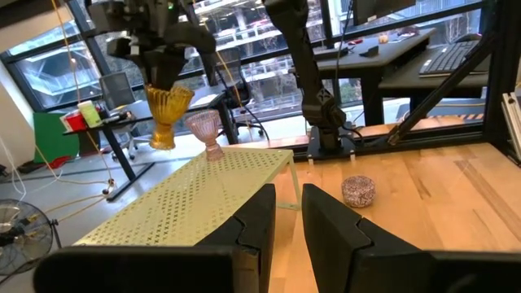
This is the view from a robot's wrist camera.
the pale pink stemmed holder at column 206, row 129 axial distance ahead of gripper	39.0 cm.
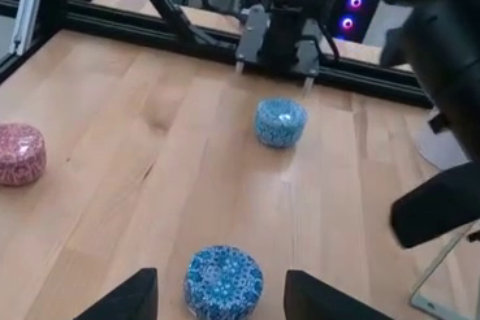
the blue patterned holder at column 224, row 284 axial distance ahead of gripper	19.1 cm.
